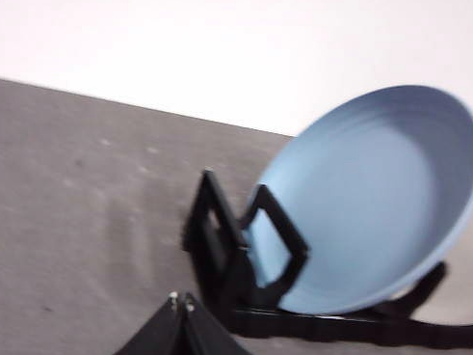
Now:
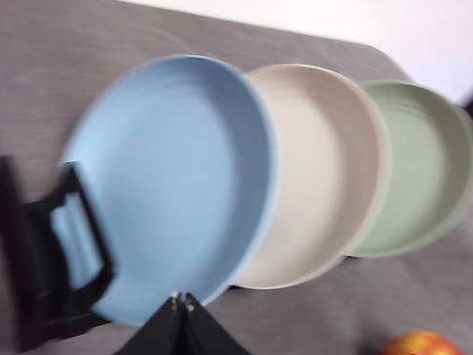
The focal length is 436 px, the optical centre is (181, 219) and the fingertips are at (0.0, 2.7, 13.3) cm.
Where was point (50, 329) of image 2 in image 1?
[237, 316]
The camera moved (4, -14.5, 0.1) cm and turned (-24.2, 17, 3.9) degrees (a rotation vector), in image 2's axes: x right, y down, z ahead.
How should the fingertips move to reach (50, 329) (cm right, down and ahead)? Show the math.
Same point in image 1: (237, 316)
Lens distortion: small
Corrected for the turn = (237, 316) rotated by (24.2, -17, -3.9) degrees = (105, 128)
Shift in y = 128 − 329 = -201 px
Pixels from centre = 128 − 219 = -91 px
Depth = (focal length × move down − pixels from centre × move ahead) / shift = (436 × (-14.5) − (-91) × 0.1) / (-201) = (-6322 − (-9.1)) / (-201) = -6312.9 / (-201) = 31.4 cm
Right of the camera = (x − centre x) × depth / focal length = (50 − 181) × 31.4 / 436 = -9.4 cm
Down from the camera = (y − centre y) × depth / focal length = (329 − 219) × 31.4 / 436 = 7.9 cm
Offset = (right, down, depth) − fingertips = (-9.4, 7.9, 31.4) − (0.0, 2.7, 13.3) = (-9.4, 5.2, 18.1) cm
Would the fingertips close on that exact spot? no
